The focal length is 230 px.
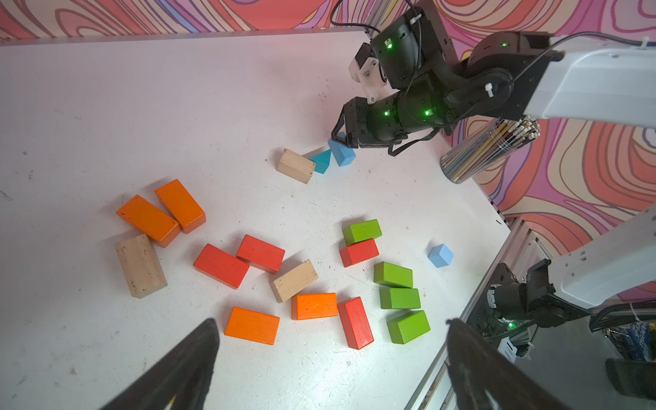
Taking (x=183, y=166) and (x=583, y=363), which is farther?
(x=583, y=363)

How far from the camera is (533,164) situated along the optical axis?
1.936ft

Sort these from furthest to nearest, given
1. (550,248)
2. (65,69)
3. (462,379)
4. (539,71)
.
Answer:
(550,248) → (65,69) → (539,71) → (462,379)

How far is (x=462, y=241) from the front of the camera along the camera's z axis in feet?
1.72

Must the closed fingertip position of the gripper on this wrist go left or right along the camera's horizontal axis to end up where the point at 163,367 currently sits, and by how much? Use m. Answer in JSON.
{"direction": "left", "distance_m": 0.050}

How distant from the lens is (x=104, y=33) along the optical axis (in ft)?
1.25

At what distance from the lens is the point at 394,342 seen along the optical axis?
36.2 cm

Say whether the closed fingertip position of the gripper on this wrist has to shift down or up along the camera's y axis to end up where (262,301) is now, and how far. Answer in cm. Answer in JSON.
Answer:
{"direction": "down", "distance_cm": 7.8}

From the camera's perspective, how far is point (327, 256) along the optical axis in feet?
1.24

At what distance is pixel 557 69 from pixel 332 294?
0.33 metres

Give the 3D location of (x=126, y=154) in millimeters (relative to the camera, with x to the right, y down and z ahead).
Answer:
(-281, -61, 317)

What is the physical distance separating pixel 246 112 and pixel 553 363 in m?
0.80

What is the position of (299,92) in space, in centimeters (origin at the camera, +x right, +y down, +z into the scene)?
(-6.4, -22.1, 49.9)

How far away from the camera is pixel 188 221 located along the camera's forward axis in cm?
29.1

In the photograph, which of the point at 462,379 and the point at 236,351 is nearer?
the point at 462,379

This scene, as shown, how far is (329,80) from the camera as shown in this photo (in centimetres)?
55.4

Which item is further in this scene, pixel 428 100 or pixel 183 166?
pixel 183 166

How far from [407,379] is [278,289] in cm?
24.5

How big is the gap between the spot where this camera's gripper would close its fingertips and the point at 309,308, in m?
0.23

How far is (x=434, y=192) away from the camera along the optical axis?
21.63 inches

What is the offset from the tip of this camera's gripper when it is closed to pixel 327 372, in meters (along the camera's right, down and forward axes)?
(-0.002, 0.169, 0.218)

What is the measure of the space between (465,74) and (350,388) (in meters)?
0.40

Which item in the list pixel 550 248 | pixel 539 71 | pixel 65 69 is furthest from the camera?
pixel 550 248

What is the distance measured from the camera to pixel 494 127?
487 mm

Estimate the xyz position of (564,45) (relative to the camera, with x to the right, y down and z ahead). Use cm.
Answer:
(21.3, -13.2, 20.7)

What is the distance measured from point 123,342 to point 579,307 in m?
0.62

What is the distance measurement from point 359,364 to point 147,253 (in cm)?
31.1
